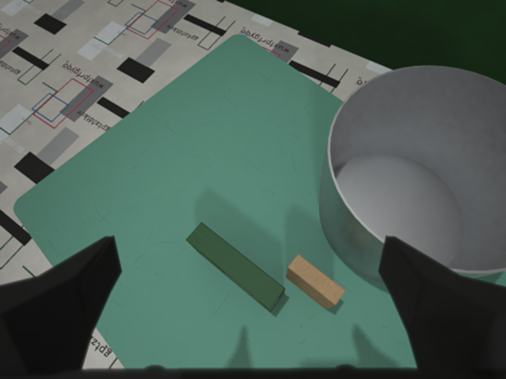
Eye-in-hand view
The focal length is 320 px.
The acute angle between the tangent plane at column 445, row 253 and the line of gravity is 90 degrees.
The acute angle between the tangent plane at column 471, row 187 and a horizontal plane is 84 degrees.
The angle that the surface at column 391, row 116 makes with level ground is 86 degrees.
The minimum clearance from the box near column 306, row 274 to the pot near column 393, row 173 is 3 cm.
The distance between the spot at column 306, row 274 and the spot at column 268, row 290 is 4 cm.
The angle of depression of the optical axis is 66 degrees.
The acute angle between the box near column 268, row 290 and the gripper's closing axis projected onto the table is 39 degrees.
